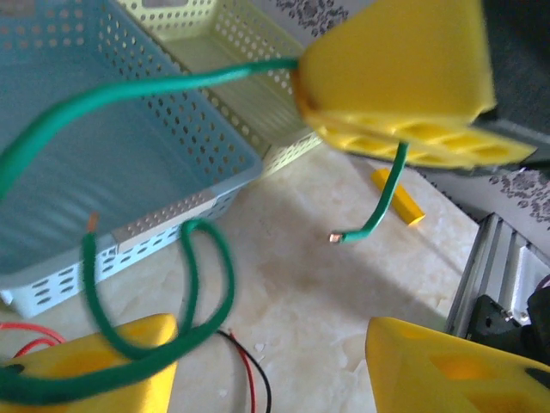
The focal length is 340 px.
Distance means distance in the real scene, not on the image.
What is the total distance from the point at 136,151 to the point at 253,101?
20.6 cm

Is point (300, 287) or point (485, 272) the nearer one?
point (300, 287)

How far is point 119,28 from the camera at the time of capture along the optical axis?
1.168ft

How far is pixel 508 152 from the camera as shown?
85mm

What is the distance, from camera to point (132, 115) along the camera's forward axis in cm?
37.9

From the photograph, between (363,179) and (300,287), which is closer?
(300,287)

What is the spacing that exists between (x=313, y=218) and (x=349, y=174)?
120 mm

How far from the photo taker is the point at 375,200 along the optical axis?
47.6 centimetres

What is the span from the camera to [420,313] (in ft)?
1.261

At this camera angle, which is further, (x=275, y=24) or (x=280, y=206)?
(x=275, y=24)

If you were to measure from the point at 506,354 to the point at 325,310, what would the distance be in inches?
10.87

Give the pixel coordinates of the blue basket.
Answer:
(176,205)

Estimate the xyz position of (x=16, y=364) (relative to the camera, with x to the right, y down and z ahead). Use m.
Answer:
(-0.049, 0.030, 0.065)

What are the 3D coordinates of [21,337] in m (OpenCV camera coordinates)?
(-0.168, 0.087, 0.226)

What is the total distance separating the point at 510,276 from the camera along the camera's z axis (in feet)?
1.636

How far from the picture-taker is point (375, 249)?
1.367 feet

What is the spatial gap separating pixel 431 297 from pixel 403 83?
0.399m

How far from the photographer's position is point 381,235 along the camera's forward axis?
1.435 feet
